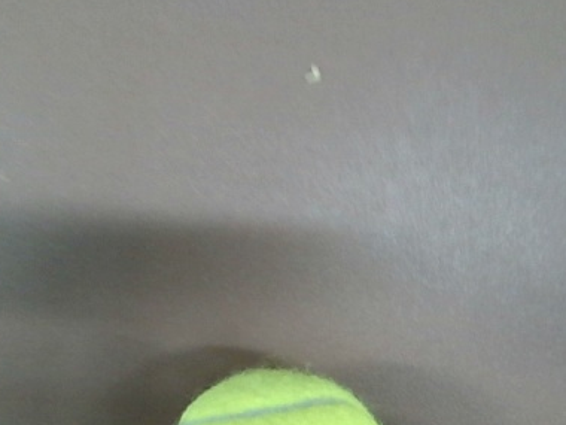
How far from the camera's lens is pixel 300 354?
19.0 centimetres

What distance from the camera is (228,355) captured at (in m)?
0.190

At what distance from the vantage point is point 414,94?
7.63 inches

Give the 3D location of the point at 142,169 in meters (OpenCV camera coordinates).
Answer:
(-0.046, -0.014, 0.194)

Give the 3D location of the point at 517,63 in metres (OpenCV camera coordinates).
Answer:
(0.079, -0.050, 0.194)

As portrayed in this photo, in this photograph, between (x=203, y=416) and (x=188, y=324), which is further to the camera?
(x=188, y=324)

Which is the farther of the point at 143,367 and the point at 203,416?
the point at 143,367

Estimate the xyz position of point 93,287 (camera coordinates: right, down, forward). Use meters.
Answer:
(-0.063, 0.025, 0.192)

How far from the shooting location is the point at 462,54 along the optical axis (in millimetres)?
194

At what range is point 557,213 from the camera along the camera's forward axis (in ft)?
0.628

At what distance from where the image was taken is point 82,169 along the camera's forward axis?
0.636ft

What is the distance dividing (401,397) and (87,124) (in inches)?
5.43

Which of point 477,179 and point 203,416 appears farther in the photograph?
point 477,179

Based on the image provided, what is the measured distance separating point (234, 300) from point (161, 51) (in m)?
0.084

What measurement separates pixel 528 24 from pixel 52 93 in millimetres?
158

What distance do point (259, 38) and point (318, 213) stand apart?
6.0 cm

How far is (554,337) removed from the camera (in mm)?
189

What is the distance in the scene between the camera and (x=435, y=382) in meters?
0.189

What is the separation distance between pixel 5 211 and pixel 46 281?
0.026 metres

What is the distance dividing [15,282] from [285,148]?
0.325ft

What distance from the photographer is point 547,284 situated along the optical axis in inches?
7.49
